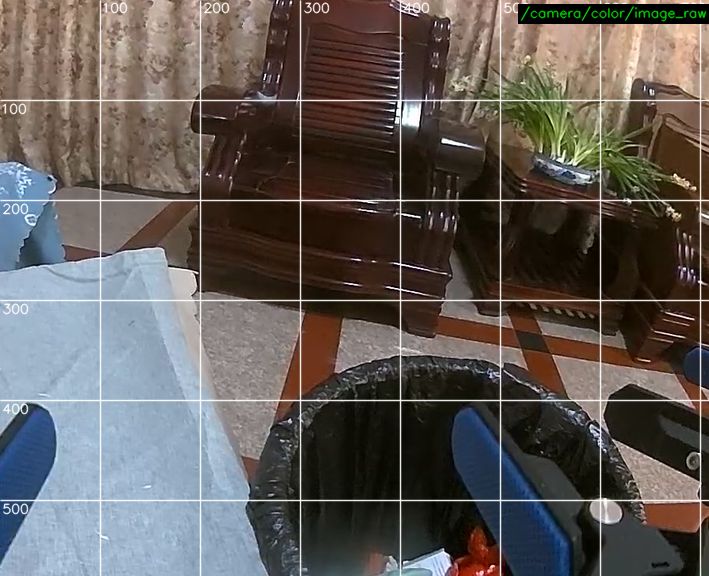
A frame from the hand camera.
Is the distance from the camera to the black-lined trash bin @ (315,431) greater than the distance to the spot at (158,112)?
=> no
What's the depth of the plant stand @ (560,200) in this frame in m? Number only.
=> 1.49
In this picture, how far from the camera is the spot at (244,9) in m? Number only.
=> 1.78
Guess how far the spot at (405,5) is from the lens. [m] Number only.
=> 1.70
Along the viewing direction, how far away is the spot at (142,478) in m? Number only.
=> 0.33
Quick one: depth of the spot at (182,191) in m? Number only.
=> 2.19
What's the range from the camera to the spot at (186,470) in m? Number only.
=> 0.33
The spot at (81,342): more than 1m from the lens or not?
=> no
